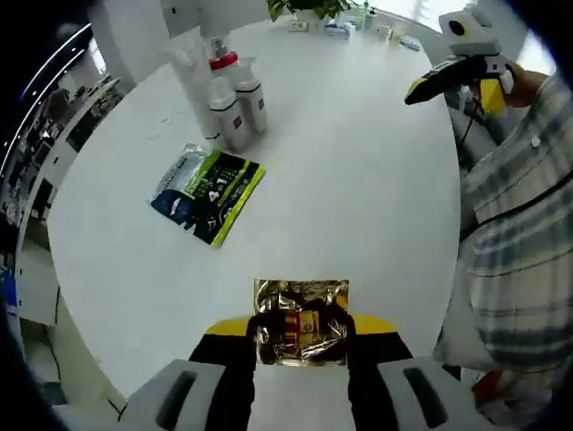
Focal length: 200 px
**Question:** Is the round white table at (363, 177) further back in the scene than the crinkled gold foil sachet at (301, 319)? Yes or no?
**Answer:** Yes.

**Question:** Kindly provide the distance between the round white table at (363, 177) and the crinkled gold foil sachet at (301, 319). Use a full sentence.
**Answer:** The vector from the round white table at (363, 177) to the crinkled gold foil sachet at (301, 319) has a length of 19.9 cm.

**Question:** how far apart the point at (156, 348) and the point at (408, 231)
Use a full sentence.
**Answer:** Between the point at (156, 348) and the point at (408, 231), the distance is 35.2 cm.

